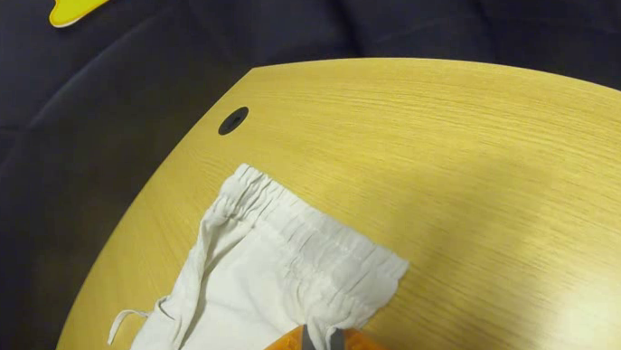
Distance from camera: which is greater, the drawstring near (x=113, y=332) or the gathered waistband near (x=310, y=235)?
It's the drawstring.

